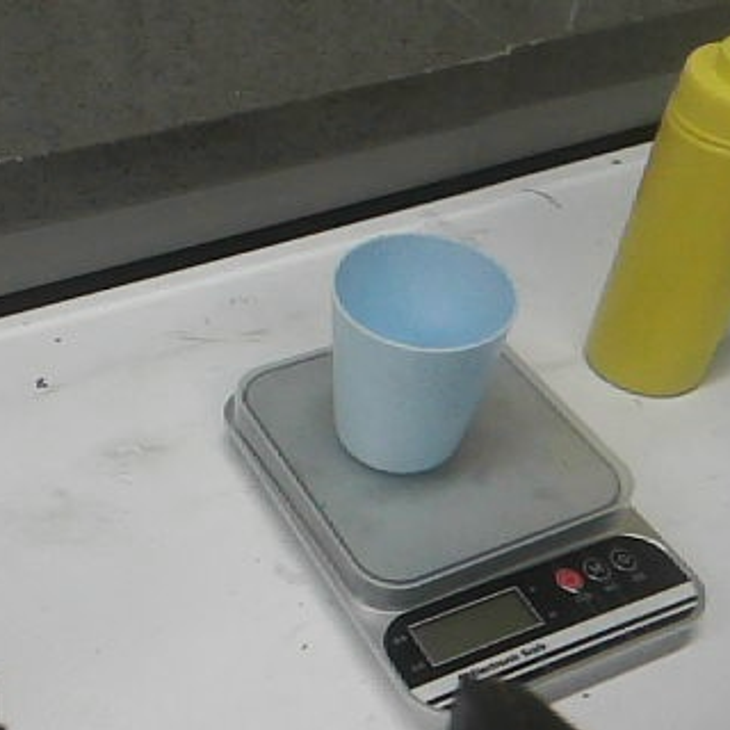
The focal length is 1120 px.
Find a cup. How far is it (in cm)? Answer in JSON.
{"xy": [420, 302], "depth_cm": 47.9}
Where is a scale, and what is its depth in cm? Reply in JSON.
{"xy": [507, 564], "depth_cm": 47.6}
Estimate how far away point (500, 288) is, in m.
0.450
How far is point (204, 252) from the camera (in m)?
0.658
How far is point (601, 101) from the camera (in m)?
0.723
